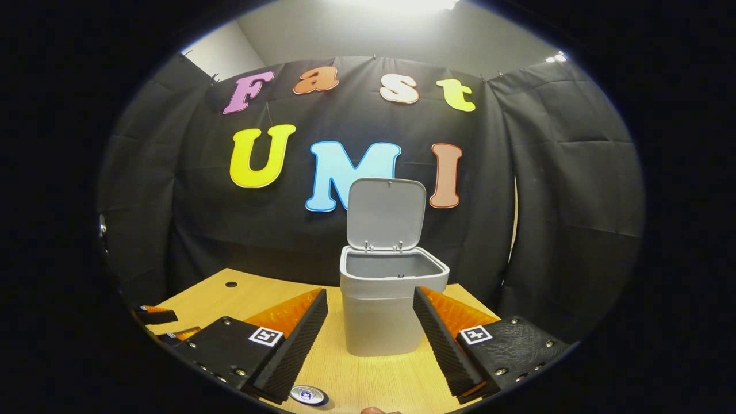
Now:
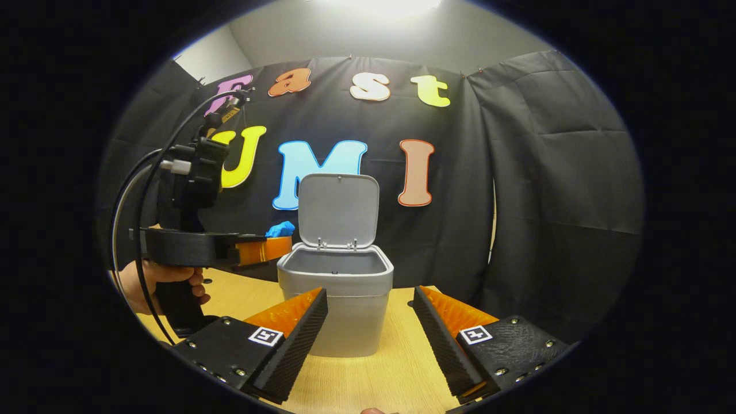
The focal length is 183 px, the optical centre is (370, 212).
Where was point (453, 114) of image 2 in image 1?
[477, 119]
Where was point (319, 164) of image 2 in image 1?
[354, 166]
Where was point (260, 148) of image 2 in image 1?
[290, 148]
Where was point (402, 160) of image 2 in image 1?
[433, 163]
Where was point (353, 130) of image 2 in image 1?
[385, 132]
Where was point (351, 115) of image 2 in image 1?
[382, 117]
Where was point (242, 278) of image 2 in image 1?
[269, 280]
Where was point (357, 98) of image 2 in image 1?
[387, 99]
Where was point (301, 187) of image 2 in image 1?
[349, 191]
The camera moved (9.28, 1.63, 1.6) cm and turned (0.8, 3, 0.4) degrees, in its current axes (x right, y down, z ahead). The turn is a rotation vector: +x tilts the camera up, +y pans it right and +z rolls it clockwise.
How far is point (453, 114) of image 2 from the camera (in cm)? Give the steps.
In image 1: (477, 119)
Lens distortion: too large to triangulate
Depth by eye ≈ 69.9 cm
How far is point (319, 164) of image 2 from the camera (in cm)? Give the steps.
In image 1: (354, 166)
Lens distortion: too large to triangulate
Depth by eye ≈ 63.6 cm
